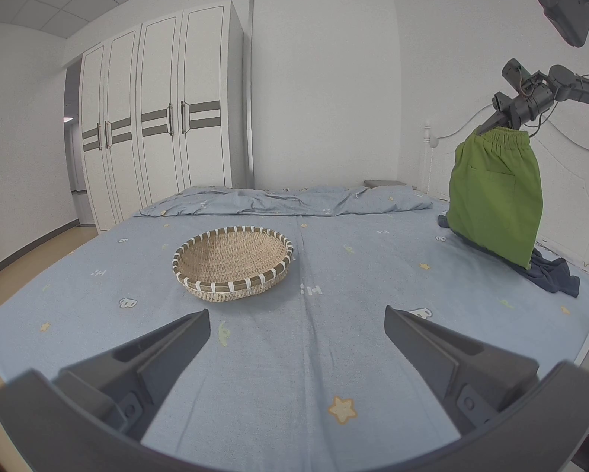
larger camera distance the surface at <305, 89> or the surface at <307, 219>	The surface at <305, 89>.
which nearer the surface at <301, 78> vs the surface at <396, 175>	The surface at <301, 78>.
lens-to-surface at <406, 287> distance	0.40 m.
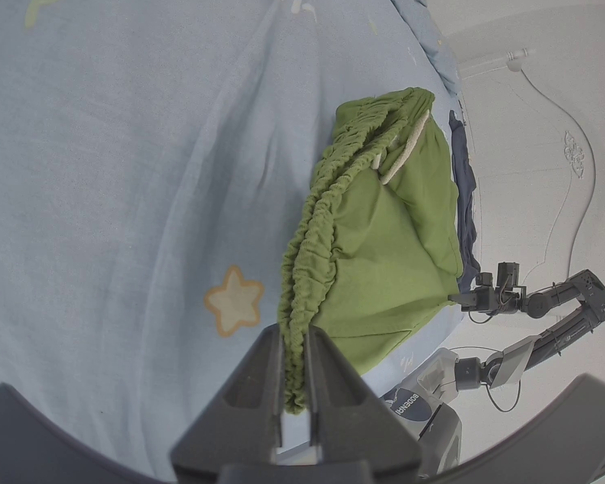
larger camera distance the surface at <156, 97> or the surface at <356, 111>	The surface at <356, 111>.
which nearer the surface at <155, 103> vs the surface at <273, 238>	The surface at <155, 103>.
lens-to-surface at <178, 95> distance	0.08 m.
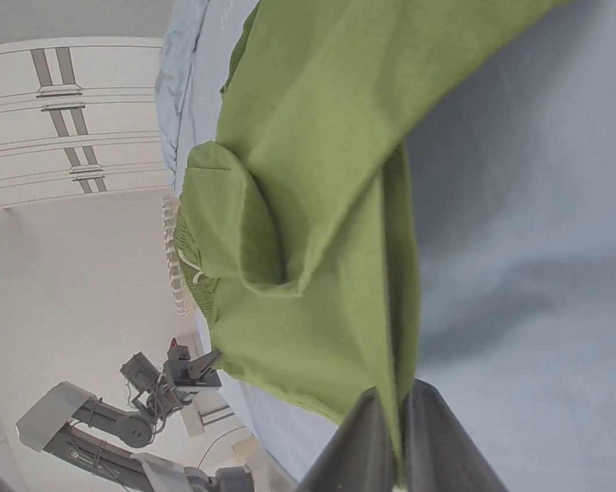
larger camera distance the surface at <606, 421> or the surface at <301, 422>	The surface at <301, 422>.
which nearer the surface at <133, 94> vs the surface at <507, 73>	The surface at <507, 73>.
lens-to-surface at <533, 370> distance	0.08 m.
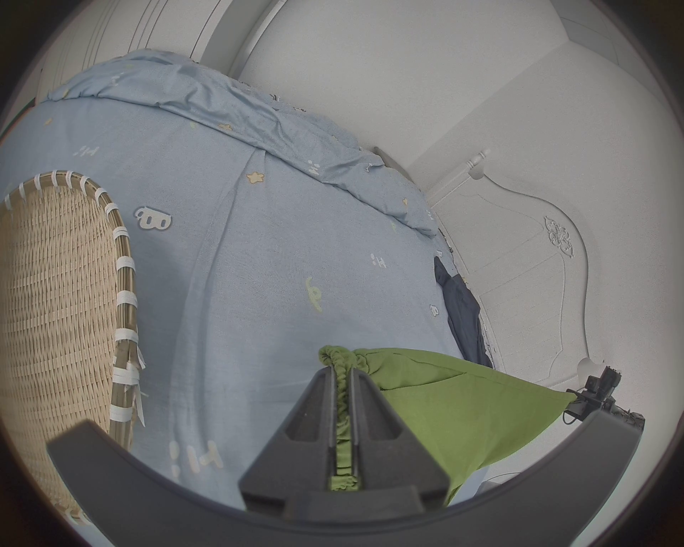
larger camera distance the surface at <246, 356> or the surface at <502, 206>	The surface at <502, 206>.
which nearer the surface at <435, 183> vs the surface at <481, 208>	The surface at <481, 208>.
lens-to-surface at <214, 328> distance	0.16 m.
